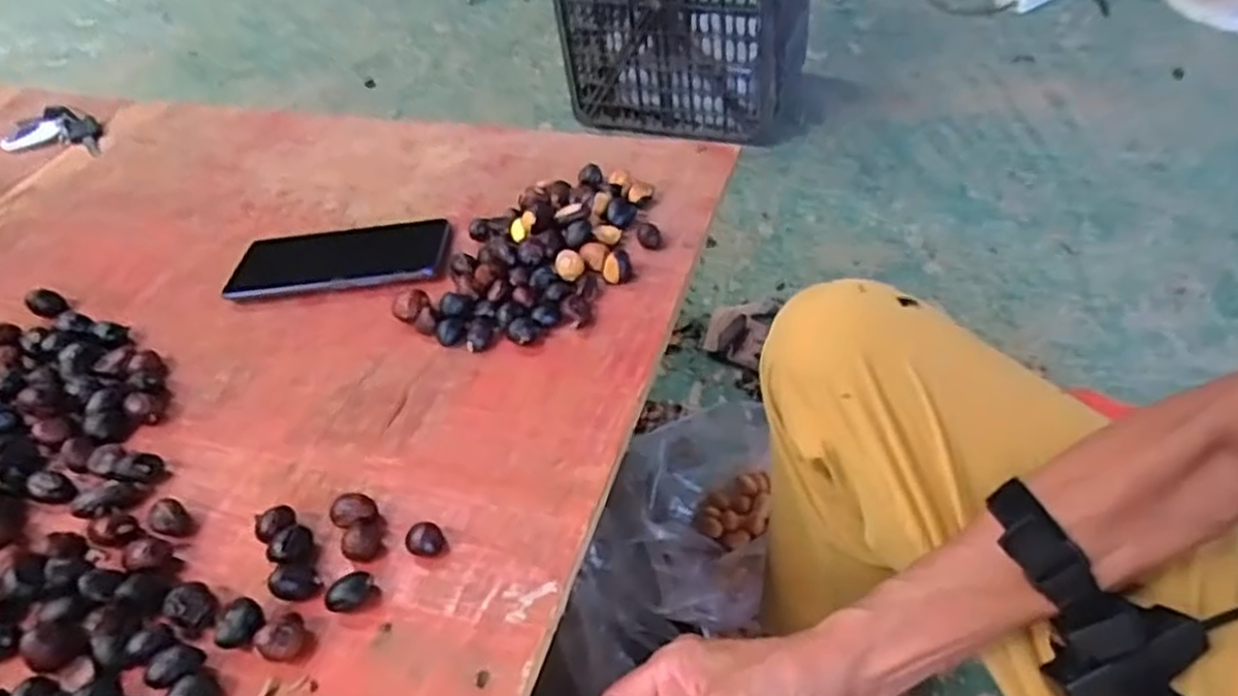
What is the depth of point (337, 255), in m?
0.606
